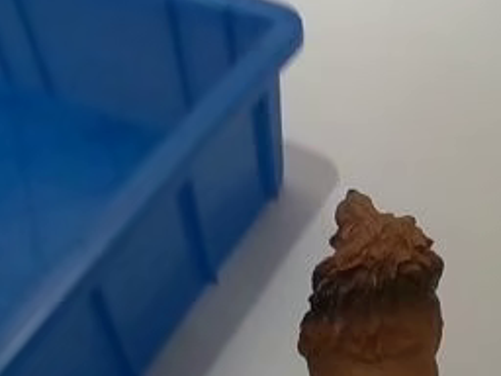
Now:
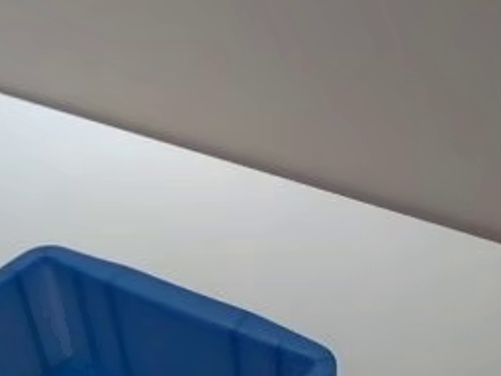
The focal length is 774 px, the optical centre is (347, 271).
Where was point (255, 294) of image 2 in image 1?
out of view
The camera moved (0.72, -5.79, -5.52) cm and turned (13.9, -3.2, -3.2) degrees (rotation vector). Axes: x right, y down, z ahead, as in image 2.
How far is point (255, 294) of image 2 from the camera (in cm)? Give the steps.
Match in image 1: out of view, so can't triangulate
Depth ≈ 47.9 cm
